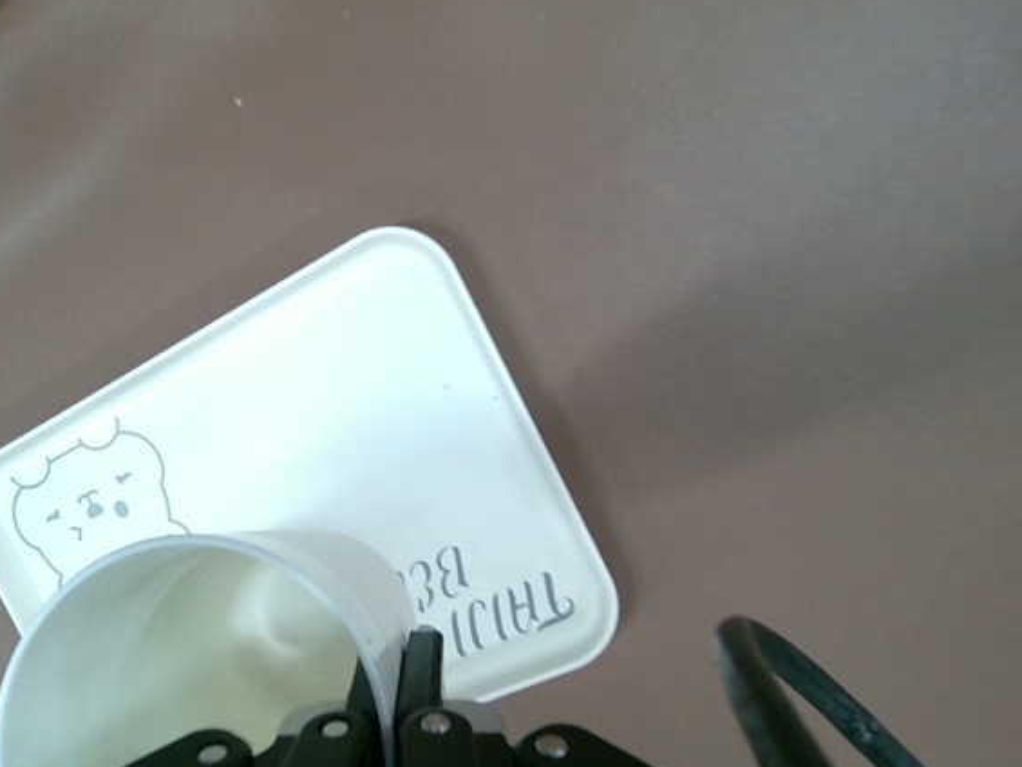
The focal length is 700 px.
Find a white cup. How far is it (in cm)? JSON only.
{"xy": [183, 635], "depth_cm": 18.9}
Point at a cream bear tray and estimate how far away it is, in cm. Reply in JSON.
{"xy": [348, 402], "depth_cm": 33.8}
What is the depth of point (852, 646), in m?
0.308
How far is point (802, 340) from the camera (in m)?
0.296
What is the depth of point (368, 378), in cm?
33.4
